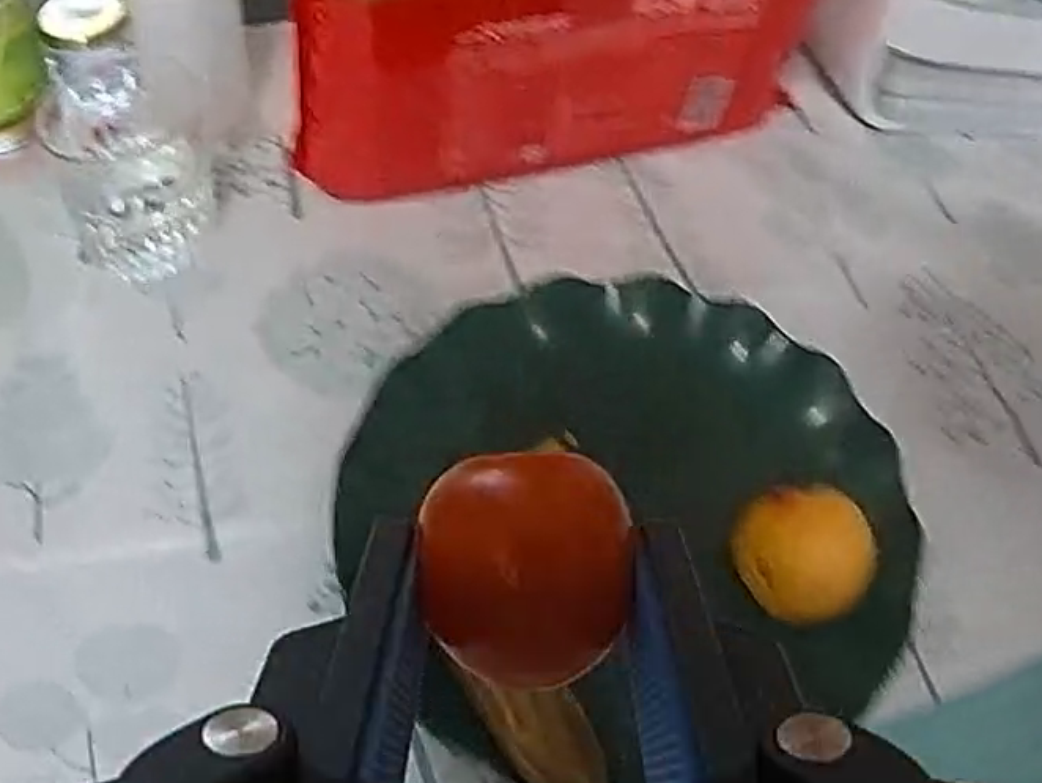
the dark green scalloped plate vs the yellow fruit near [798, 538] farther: dark green scalloped plate
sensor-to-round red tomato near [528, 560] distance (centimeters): 10.9
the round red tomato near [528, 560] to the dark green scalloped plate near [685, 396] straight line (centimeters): 33.7
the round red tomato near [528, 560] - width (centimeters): 2.6
